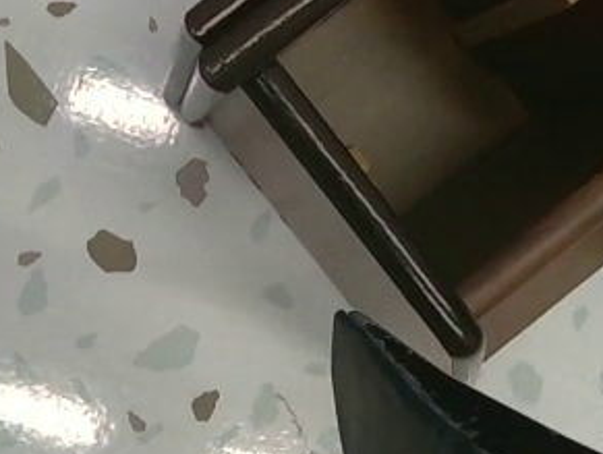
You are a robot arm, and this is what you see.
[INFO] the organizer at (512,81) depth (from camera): 250 millimeters
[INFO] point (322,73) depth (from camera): 248 millimeters
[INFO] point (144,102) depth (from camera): 288 millimeters
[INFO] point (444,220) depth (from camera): 220 millimeters
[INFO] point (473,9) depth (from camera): 235 millimeters
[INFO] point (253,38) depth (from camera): 145 millimeters
